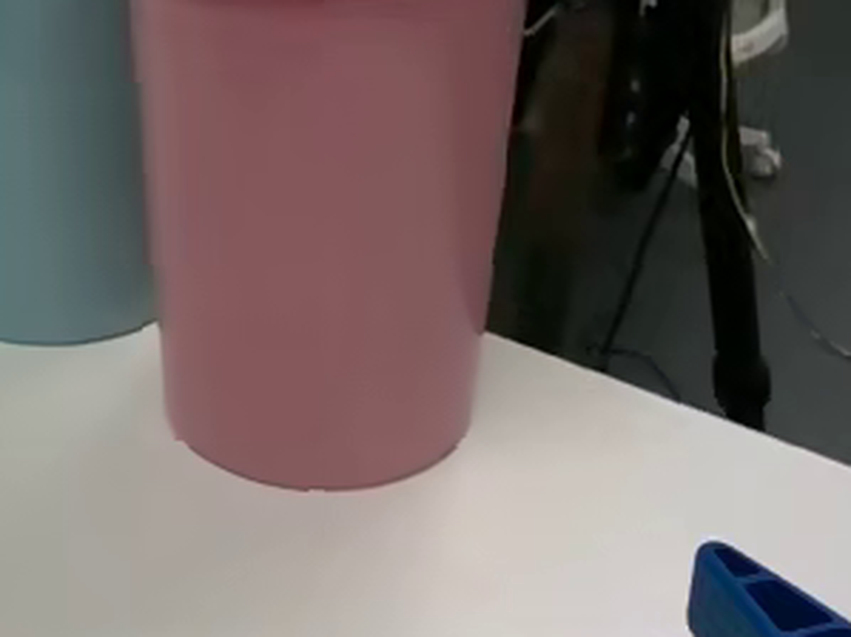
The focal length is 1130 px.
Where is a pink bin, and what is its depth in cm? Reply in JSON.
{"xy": [328, 129], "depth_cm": 39.2}
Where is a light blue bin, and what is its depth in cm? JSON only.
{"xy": [7, 15], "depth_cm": 49.1}
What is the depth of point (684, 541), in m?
0.453
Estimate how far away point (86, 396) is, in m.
0.542
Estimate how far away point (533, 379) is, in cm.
55.5
